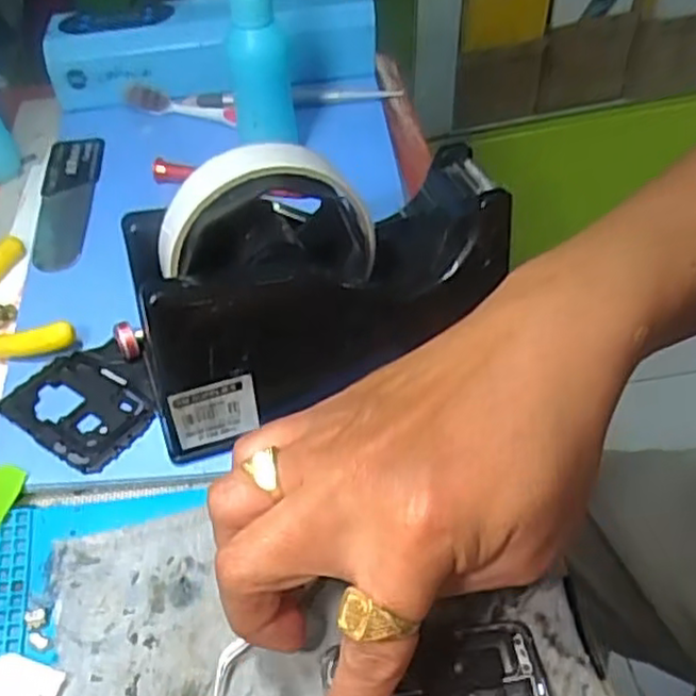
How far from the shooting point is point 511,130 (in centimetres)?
114.2

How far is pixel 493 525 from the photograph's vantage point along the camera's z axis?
0.712ft

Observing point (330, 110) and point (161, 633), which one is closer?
point (161, 633)

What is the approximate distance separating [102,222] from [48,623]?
0.234 m

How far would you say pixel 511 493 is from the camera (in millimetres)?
220

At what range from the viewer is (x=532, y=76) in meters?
1.094

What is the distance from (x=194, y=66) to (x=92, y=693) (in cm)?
38.9

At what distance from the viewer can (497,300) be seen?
0.268m

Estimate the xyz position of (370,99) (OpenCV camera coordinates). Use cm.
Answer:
(1.3, -15.4, 49.6)

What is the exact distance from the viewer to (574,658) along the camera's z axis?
26.0 cm

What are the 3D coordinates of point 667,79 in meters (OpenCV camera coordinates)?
(0.440, -0.366, 1.131)

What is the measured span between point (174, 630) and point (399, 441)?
11.9cm

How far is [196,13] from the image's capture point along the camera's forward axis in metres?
0.497

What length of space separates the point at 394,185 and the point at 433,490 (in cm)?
39.7

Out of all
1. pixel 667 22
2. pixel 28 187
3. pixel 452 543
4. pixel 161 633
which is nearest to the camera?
pixel 452 543

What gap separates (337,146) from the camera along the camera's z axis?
1.776ft

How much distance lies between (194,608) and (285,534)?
78 mm

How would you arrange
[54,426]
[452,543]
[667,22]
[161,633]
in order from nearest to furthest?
[452,543] < [161,633] < [54,426] < [667,22]

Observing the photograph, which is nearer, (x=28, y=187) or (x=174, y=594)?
(x=174, y=594)

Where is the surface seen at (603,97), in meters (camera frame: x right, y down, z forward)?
(0.357, -0.346, 1.137)

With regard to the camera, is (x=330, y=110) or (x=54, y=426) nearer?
(x=54, y=426)

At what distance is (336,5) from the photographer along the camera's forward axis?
0.506 m

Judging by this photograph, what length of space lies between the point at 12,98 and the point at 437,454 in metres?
0.494
